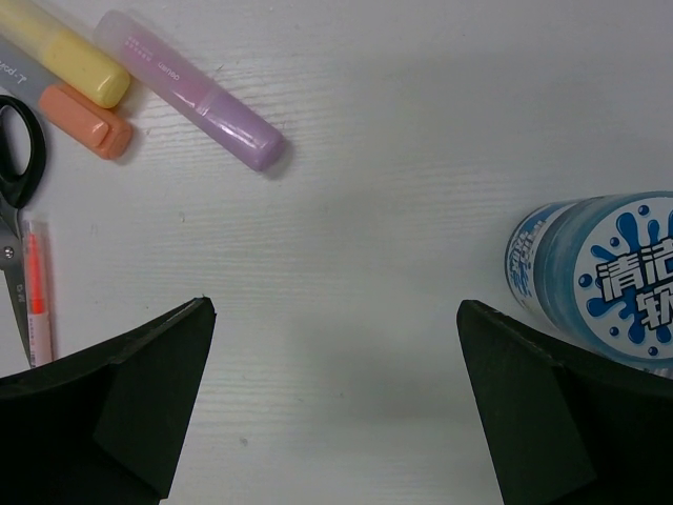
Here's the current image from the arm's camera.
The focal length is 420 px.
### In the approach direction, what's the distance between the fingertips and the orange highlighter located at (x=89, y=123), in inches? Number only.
4.2

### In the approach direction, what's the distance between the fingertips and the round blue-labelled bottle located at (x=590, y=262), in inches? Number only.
0.5

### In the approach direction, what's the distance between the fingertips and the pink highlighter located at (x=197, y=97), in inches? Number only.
4.5

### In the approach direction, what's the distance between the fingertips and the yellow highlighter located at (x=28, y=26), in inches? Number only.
5.8

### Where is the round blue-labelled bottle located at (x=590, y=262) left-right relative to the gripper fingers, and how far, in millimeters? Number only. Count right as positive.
92

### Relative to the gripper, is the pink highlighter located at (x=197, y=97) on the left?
yes

